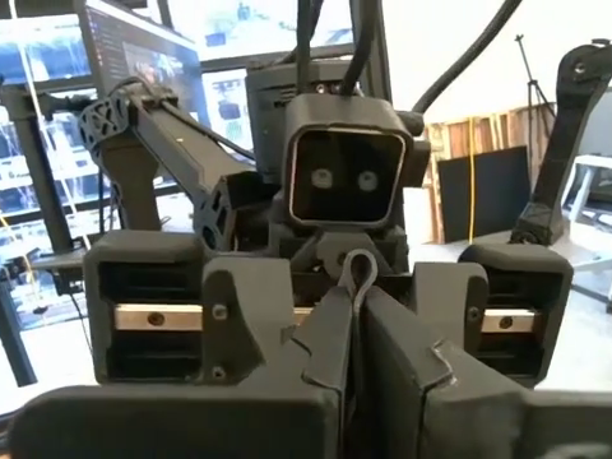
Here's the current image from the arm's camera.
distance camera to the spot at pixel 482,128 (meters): 3.23
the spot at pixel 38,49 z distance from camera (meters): 2.67
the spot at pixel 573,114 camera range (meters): 0.51
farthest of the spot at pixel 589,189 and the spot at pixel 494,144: spot at pixel 494,144
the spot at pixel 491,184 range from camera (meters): 3.28
